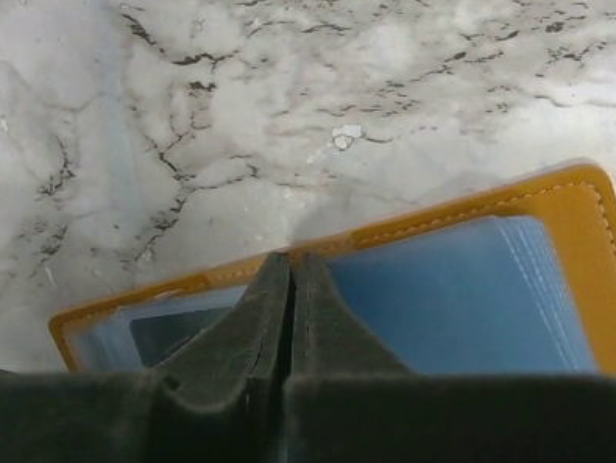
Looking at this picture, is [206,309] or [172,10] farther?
[206,309]

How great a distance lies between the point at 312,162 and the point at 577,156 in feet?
0.194

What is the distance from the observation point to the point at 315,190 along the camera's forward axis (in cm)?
14.8

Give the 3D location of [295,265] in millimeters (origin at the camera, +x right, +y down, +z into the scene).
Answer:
(-3, 8, 141)

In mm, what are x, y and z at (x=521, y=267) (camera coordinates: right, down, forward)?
(46, 8, 131)

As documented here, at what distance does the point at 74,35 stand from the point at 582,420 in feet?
0.506

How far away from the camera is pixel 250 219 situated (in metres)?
0.157

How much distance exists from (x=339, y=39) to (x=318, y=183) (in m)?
0.034

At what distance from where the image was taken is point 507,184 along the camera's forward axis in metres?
0.133

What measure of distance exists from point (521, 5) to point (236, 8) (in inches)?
2.47

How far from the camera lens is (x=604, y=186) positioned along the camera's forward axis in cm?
12.7

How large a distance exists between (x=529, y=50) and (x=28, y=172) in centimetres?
13.6

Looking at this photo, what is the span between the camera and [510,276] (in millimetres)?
133

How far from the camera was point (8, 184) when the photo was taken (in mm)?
178

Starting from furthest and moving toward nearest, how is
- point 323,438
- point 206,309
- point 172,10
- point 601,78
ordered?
point 206,309 → point 172,10 → point 601,78 → point 323,438

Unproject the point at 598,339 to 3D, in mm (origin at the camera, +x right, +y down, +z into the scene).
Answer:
(64, 23, 134)

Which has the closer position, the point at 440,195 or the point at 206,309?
the point at 440,195

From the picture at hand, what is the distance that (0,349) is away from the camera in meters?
0.204

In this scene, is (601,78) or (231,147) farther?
(231,147)

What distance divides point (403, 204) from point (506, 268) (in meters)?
0.027

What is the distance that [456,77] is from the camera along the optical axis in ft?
0.422

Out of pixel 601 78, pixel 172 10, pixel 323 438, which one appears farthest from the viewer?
pixel 172 10

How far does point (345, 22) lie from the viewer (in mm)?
132
